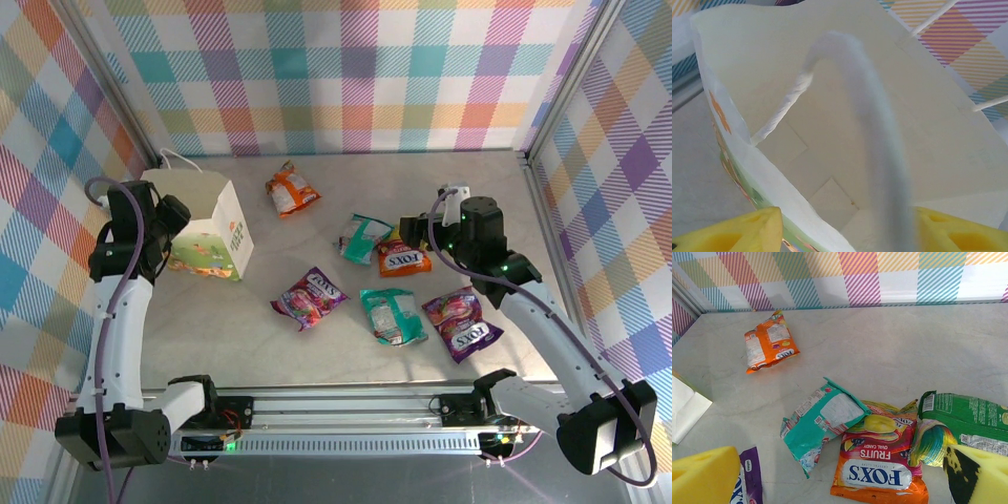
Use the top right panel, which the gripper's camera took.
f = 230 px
**Question:** In this image, is the point at [1000, 44] over 0.2 meters away from the camera?
A. No
B. Yes
**Answer:** B

**Question:** The point at [705, 156] is how far from the camera?
A. 0.325 meters
B. 0.166 meters
**Answer:** A

**Question:** i need the depth for the point at [938, 223]
A. 0.117 meters
B. 0.045 meters
C. 0.073 meters
**Answer:** C

**Question:** How far does the camera sit from the point at [683, 57]?
A. 0.564 meters
B. 0.370 meters
**Answer:** B

